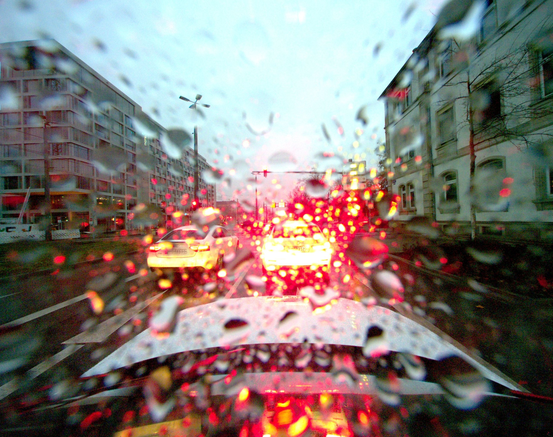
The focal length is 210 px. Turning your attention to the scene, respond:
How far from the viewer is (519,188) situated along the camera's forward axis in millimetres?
8390

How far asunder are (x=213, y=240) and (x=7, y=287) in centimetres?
518

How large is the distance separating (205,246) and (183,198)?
82572mm

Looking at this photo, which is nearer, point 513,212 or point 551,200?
point 551,200

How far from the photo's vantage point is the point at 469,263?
6.05 meters

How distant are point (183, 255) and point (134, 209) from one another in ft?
220

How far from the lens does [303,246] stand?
16.4ft

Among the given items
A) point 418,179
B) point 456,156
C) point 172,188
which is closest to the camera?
point 456,156

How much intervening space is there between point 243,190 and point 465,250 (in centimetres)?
4545

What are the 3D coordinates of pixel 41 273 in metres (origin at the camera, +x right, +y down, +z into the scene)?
(-7.03, 1.63, 6.09)

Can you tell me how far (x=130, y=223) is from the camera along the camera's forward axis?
50776 mm

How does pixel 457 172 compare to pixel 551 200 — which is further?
pixel 457 172

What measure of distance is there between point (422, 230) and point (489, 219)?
4.54 meters

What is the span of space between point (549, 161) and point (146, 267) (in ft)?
45.4

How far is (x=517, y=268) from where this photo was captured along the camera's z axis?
15.9ft

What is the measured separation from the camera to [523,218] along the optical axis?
328 inches

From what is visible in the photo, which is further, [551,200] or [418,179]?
[418,179]

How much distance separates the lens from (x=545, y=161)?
769 cm

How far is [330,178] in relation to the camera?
1660cm

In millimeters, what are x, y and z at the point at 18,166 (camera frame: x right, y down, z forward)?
(-51216, -9723, 40408)

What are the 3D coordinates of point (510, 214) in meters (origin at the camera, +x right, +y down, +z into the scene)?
(9.80, -0.10, 8.83)

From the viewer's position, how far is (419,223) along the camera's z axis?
47.2 ft

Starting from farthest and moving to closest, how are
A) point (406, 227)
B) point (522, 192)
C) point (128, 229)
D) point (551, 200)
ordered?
1. point (128, 229)
2. point (406, 227)
3. point (522, 192)
4. point (551, 200)
